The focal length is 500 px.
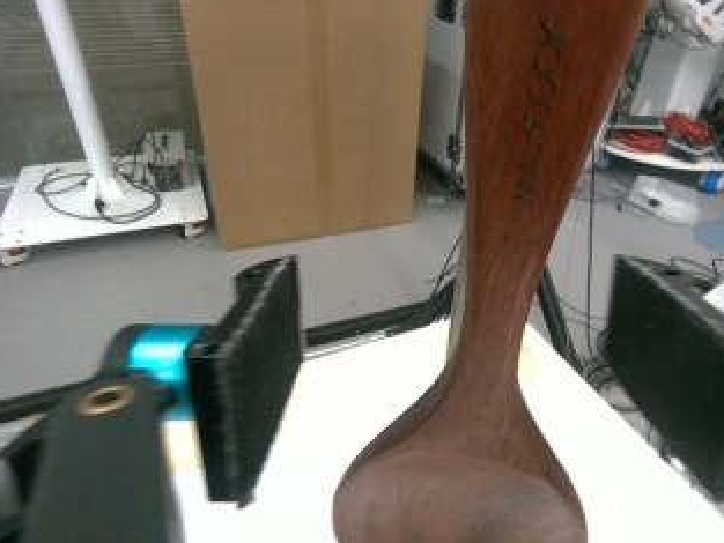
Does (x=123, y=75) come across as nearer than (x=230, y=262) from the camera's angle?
No

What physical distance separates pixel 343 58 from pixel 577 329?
43.83 inches

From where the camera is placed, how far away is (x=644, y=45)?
2.455 metres

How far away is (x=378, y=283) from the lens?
1.671 meters

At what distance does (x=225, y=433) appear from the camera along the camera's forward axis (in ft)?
0.257

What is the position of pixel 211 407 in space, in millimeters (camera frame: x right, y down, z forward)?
(-22, 20, 77)

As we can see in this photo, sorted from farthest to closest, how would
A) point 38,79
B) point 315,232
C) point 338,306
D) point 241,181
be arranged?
point 38,79, point 315,232, point 241,181, point 338,306

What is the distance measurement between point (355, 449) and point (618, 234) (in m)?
1.904

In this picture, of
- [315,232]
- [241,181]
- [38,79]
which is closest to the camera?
[241,181]

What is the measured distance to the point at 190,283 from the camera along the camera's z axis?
164.0 centimetres

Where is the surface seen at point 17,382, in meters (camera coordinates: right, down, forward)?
(-0.850, 0.276, 1.311)

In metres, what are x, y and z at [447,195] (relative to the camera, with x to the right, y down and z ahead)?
(0.378, -0.334, 2.181)

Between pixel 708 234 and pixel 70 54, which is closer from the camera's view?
pixel 70 54

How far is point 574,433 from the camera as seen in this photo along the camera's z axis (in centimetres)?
45.8

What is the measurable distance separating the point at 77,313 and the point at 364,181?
0.993m

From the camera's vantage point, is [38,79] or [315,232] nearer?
[315,232]

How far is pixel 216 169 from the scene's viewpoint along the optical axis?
1.642 m

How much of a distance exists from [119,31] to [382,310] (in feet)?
4.830

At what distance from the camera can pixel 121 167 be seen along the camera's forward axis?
2.100 metres

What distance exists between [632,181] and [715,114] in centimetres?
69.6

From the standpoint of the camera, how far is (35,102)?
2064 mm

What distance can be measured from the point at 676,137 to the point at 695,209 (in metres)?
0.406

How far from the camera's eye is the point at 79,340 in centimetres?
142.9
